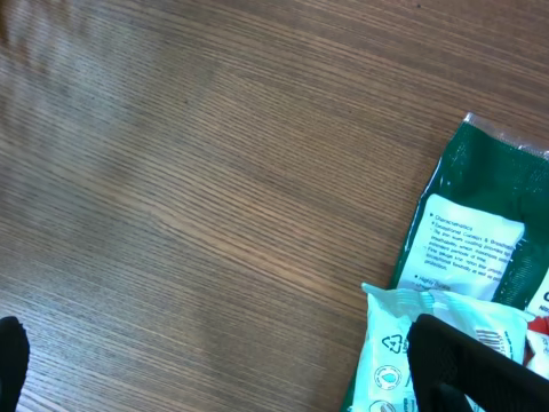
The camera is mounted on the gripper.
In gripper-forward terms, how far away is the green packet at x=495, y=239 from the tips? A rough figure will do.
Answer:
10 cm
how far ahead of the gripper tips is the package at x=492, y=322 along its axis
A rough figure will do.
Answer:
7 cm
How far left/right must the TCP travel to sit in line with the package at x=492, y=322? A rough figure will do.
Answer:
right: 14 cm
Should the jaws be shifted right to match up with the green packet at x=495, y=239?
Answer:
yes
